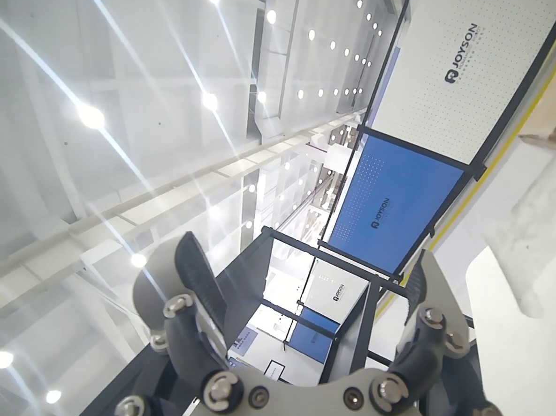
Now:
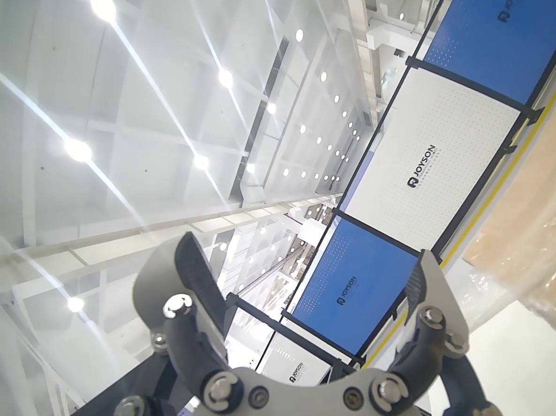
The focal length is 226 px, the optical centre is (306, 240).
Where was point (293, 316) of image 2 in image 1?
[329, 245]
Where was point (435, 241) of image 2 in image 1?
[479, 147]
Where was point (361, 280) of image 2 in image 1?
[395, 201]
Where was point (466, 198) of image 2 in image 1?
[515, 89]
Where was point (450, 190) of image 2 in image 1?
[497, 81]
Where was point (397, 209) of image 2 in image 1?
[433, 113]
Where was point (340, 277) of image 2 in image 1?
[373, 201]
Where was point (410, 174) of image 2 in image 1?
[448, 67]
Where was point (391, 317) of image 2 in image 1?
[428, 235]
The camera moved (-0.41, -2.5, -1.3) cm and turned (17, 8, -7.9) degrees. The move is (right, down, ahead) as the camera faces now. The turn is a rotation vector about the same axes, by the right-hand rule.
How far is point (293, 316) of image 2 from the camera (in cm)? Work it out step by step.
In image 1: (329, 245)
Lens distortion: small
Without the rotation = (329, 245) rotated by (-17, -8, 7.9) degrees = (292, 315)
Parallax in x = 292 - 293 = -1 px, too small to triangulate
Depth by eye ≈ 283.2 cm
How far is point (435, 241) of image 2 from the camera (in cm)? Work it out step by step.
In image 1: (479, 147)
Lens distortion: too large to triangulate
Depth by eye ≈ 214.7 cm
